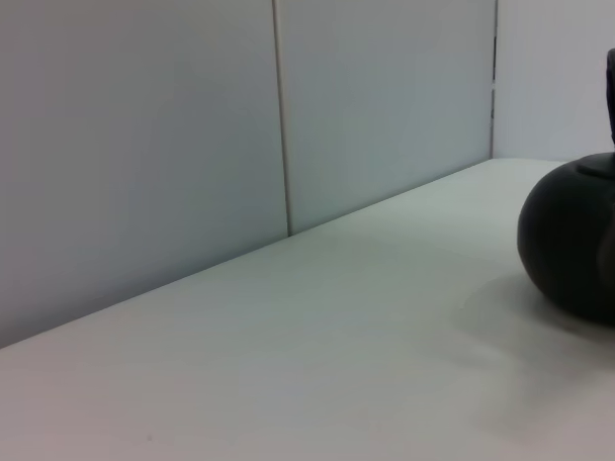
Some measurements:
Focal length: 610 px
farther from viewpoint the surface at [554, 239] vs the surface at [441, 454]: surface at [554, 239]
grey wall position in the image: [133, 140]
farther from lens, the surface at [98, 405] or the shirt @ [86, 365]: Not visible
